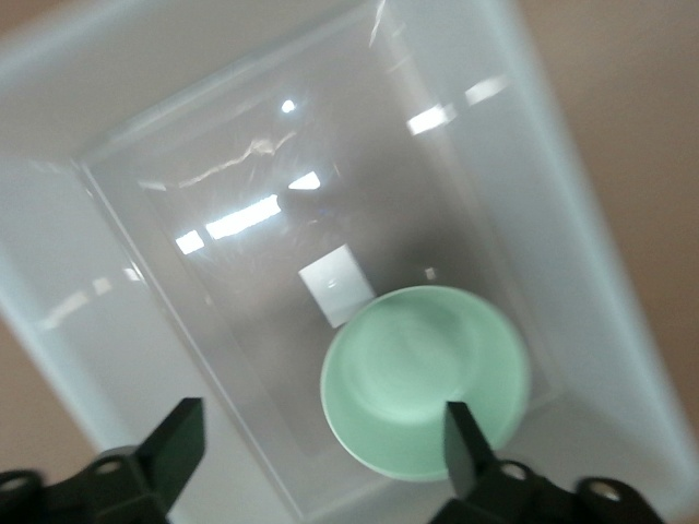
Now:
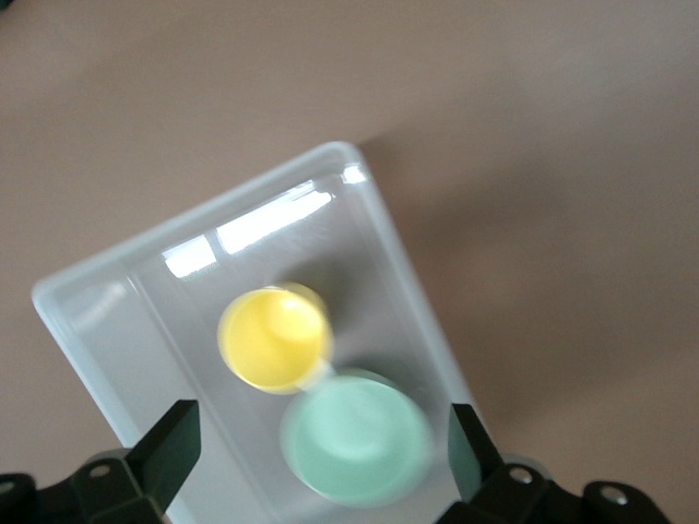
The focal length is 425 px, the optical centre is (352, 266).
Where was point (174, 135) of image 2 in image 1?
out of view
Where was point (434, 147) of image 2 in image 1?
out of view
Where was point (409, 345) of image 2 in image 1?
[486, 250]
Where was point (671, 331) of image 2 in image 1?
out of view
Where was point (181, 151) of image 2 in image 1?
out of view
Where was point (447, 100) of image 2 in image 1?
out of view
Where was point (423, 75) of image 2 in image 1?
out of view
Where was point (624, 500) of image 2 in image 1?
on the gripper
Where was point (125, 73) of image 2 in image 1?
out of view
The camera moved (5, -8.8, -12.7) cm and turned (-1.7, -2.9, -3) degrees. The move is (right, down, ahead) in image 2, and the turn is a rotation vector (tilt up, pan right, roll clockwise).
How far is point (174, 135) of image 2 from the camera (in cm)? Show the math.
Same point in image 1: out of view, so can't triangulate
Estimated depth ≈ 36.5 cm
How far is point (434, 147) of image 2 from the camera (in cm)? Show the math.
Same point in image 1: out of view, so can't triangulate
Estimated depth ≈ 36.6 cm
